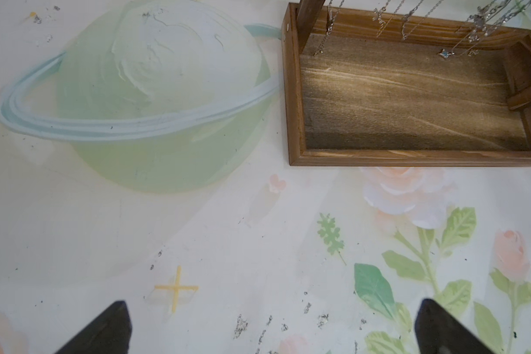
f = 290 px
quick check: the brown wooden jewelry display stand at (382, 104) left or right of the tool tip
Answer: With respect to the fingers, the brown wooden jewelry display stand at (382, 104) is located on the right.
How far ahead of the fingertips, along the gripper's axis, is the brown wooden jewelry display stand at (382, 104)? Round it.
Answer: The approach-axis offset between the TCP and the brown wooden jewelry display stand at (382, 104) is 25 cm.
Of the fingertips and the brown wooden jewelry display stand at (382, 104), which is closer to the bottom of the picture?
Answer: The fingertips are closer to the bottom edge than the brown wooden jewelry display stand at (382, 104).
